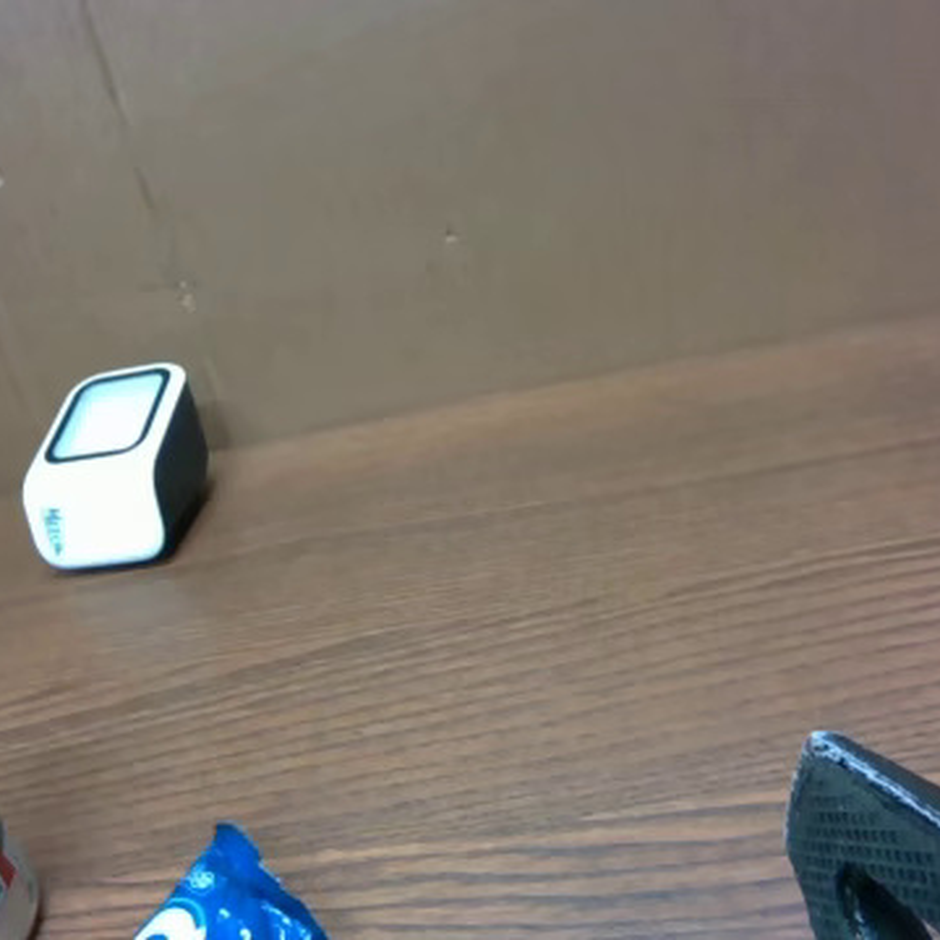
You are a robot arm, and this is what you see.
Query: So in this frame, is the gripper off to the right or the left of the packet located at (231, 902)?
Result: right
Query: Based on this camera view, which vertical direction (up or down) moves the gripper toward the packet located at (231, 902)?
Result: down
